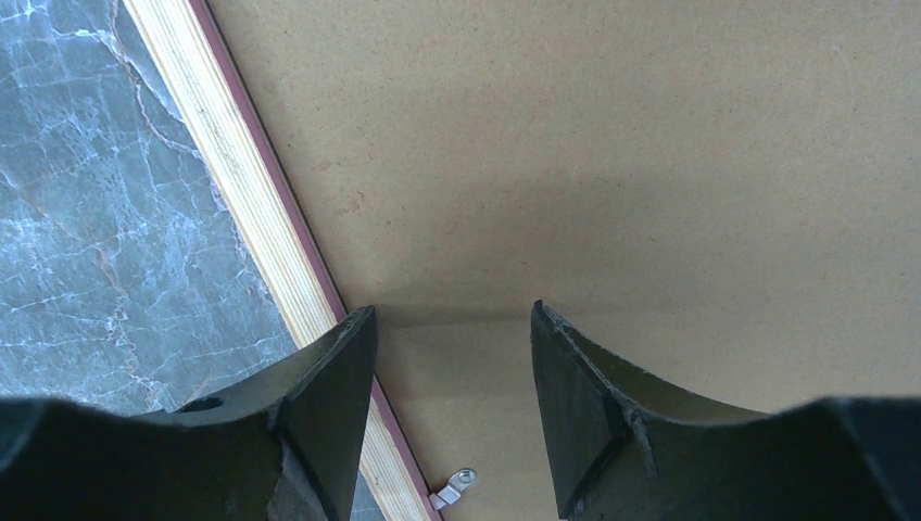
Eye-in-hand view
In this image, how far are the gripper's fingertips from the small metal clip located at (462,480)? I need it in m.
Answer:
0.073
